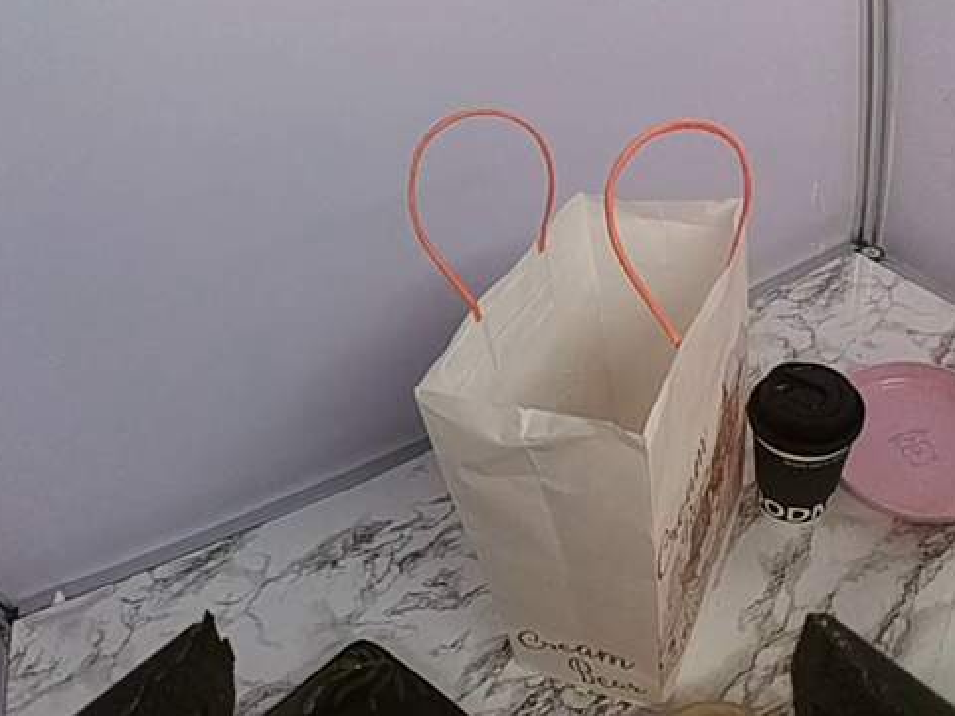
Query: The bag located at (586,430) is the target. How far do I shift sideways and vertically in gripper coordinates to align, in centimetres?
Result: 3.1 centimetres right / 6.0 centimetres down
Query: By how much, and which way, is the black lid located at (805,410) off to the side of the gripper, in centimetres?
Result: 21.1 centimetres right
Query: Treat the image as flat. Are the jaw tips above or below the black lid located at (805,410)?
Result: below
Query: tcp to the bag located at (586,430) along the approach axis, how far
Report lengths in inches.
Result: 6.1 inches
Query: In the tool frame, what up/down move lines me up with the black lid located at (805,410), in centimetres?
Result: 15.3 centimetres down
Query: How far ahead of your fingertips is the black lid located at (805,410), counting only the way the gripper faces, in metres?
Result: 0.309 metres
